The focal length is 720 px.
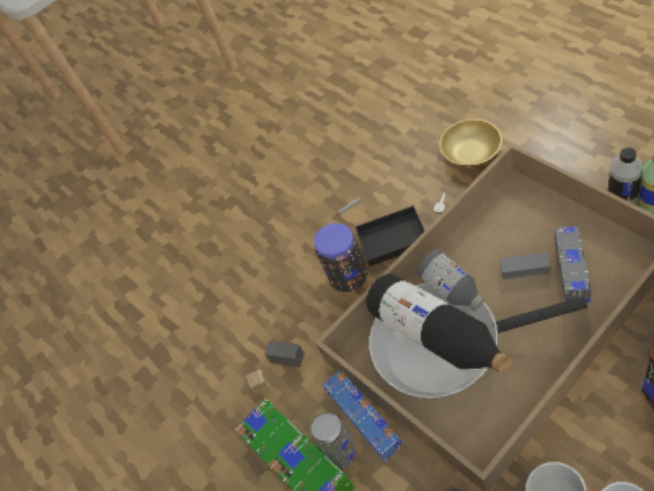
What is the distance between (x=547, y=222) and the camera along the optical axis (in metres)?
1.46

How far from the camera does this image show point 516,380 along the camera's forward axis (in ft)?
4.22

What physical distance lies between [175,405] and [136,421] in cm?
8.2

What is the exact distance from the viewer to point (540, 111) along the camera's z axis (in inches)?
64.81

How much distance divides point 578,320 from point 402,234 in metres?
0.41

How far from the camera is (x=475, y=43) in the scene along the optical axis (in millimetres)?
1835

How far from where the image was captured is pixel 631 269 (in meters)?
1.35

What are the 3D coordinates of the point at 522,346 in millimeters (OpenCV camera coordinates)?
(365, 188, 1321)

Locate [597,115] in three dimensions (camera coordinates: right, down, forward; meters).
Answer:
(0.616, -0.297, 1.598)

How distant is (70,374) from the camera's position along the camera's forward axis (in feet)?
5.08

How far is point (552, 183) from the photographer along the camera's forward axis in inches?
58.72

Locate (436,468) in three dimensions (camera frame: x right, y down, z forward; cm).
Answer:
(18.9, 38.6, 123.6)

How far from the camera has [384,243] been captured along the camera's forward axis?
1536 millimetres

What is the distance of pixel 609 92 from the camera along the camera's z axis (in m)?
1.63
